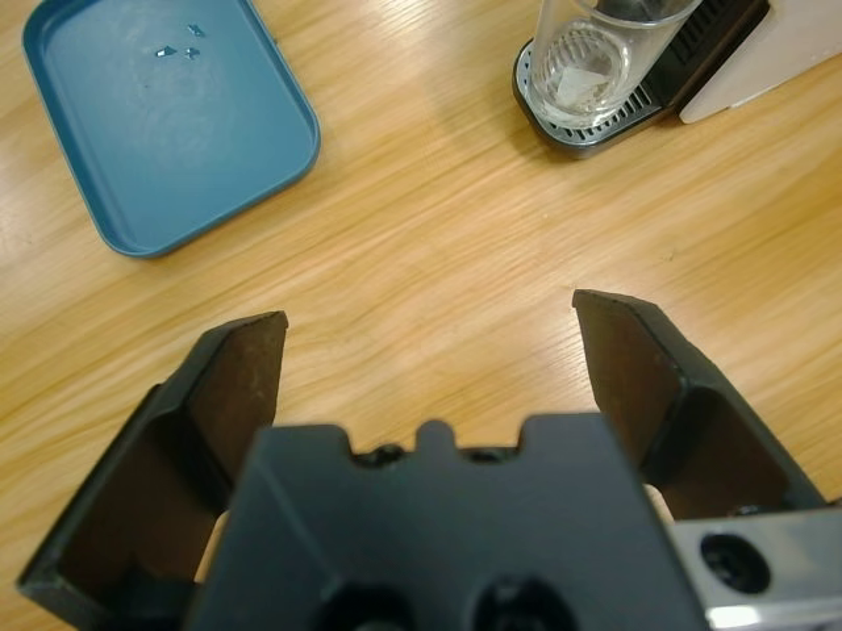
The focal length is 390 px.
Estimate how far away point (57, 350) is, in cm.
27.3
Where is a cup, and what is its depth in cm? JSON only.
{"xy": [595, 46], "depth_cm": 18.5}
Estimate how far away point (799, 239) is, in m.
0.26
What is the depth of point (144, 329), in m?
0.27
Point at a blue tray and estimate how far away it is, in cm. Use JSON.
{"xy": [186, 121], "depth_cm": 28.1}
